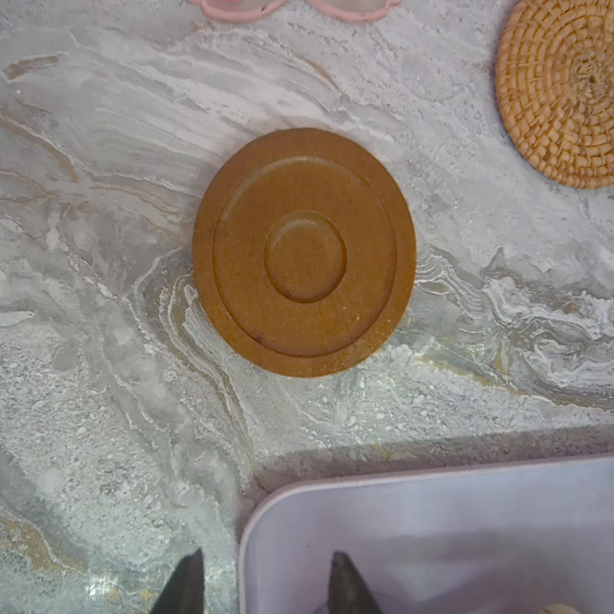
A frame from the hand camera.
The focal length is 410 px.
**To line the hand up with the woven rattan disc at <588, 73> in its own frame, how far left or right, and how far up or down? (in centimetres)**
Right by 16.9 centimetres and up by 10.9 centimetres

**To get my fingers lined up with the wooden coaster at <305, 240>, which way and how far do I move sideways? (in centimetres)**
Right by 1.9 centimetres

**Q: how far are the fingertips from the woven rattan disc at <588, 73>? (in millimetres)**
Roughly 275 millimetres

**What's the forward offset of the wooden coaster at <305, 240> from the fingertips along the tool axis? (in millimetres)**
Roughly 136 millimetres

